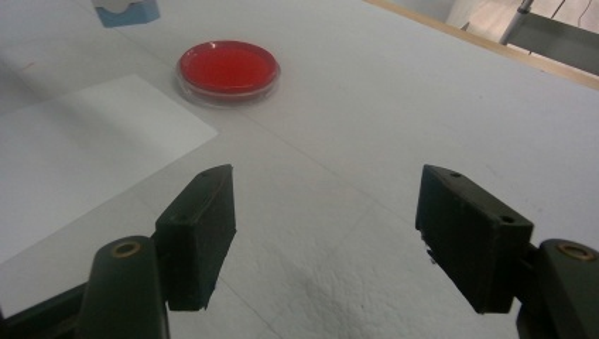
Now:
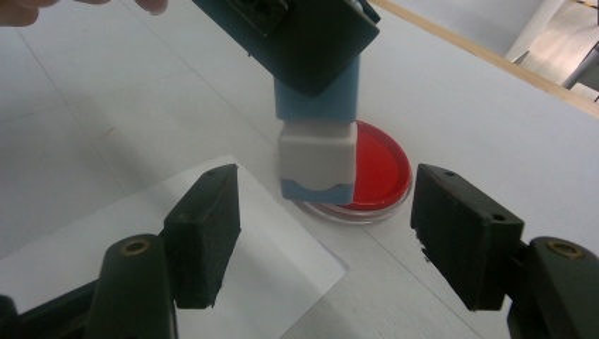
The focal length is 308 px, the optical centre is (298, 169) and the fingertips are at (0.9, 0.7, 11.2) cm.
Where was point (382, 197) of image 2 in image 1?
[251, 82]
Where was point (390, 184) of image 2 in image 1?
[261, 75]
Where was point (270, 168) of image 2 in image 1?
[167, 80]
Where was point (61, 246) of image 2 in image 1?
out of view
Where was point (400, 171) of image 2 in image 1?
[270, 67]
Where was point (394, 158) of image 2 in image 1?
[263, 58]
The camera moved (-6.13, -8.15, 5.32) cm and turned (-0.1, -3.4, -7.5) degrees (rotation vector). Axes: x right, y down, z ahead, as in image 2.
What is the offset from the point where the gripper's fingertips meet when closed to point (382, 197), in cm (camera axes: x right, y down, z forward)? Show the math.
Match in image 1: (251, 82)
Lens distortion: small
Without the rotation = (251, 82) rotated by (0.1, 3.4, 7.5) degrees = (281, 78)
Parallax in y = 78 - 197 = -119 px
Pixels from centre = 78 - 169 = -91 px
Depth = (focal length × move down - pixels from centre × move ahead) / parallax = (308 × (-8.15) - (-91) × 5.32) / (-119) = (-2510.2 - (-484.12)) / (-119) = -2026.08 / (-119) = 17.0 cm
Right of the camera = (x - centre x) × depth / focal length = (382 - 298) × 17.0 / 308 = 4.6 cm
Down from the camera = (y - centre y) × depth / focal length = (197 - 169) × 17.0 / 308 = 1.5 cm
Offset = (right, down, depth) - fingertips = (4.6, 1.5, 17.0) - (0.9, 0.7, 11.2) = (3.7, 0.8, 5.8) cm
Would the fingertips close on that exact spot? no
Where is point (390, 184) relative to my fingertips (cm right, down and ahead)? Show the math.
Match in image 1: (261, 75)
Lens distortion: small
Without the rotation = (261, 75) rotated by (0.1, 3.4, 7.5) degrees = (292, 72)
Parallax in y = 72 - 184 = -112 px
Pixels from centre = 72 - 169 = -97 px
Depth = (focal length × move down - pixels from centre × move ahead) / parallax = (308 × (-8.15) - (-97) × 5.32) / (-112) = (-2510.2 - (-516.04)) / (-112) = -1994.16 / (-112) = 17.8 cm
Right of the camera = (x - centre x) × depth / focal length = (390 - 298) × 17.8 / 308 = 5.3 cm
Down from the camera = (y - centre y) × depth / focal length = (184 - 169) × 17.8 / 308 = 0.9 cm
Offset = (right, down, depth) - fingertips = (5.3, 0.9, 17.8) - (0.9, 0.7, 11.2) = (4.4, 0.2, 6.6) cm
Would the fingertips close on that exact spot? no
